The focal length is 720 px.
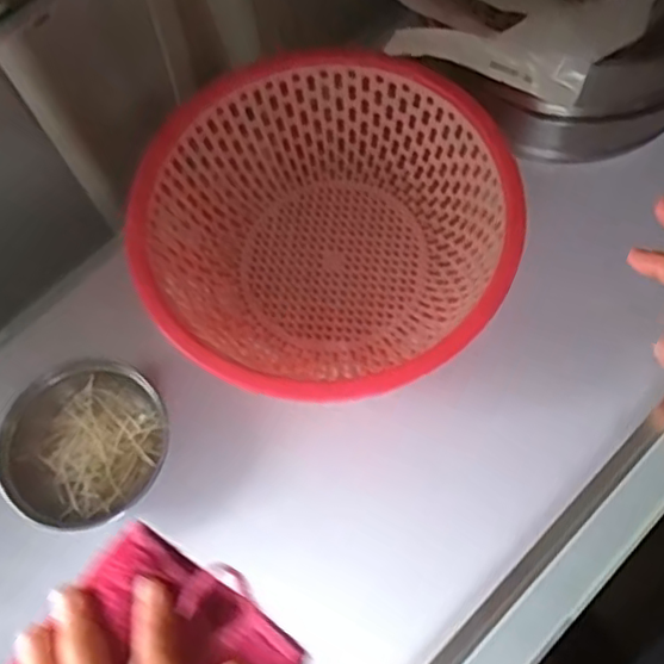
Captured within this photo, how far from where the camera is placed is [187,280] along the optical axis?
0.704m

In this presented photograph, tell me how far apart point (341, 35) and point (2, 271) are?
50.5 cm

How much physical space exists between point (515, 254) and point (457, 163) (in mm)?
141

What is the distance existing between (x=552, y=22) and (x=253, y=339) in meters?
0.386

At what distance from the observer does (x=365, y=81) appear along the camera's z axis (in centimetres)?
70.4

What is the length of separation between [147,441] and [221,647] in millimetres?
364

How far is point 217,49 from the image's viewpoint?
88.9 cm

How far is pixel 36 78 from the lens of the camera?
0.637 meters

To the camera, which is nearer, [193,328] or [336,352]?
[193,328]

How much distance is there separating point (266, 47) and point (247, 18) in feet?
0.125

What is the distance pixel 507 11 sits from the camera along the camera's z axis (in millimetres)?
597

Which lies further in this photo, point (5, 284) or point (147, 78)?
point (5, 284)

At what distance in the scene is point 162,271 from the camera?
0.659m

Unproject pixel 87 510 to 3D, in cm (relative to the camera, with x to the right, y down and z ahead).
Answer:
(-22.0, 16.1, 65.6)

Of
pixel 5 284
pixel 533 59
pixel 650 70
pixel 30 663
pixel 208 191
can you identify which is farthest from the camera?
pixel 5 284

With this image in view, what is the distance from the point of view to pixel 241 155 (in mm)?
743

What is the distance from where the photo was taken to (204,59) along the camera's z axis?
0.898 metres

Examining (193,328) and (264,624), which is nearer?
(264,624)

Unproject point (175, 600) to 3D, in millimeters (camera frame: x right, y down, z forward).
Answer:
(-76, 131, 351)

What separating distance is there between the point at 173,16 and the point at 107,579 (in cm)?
68.3

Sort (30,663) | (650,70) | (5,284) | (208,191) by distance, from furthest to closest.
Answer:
(5,284), (208,191), (650,70), (30,663)

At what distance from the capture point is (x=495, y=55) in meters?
0.599

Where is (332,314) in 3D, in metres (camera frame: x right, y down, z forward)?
(0.000, -0.018, 0.720)
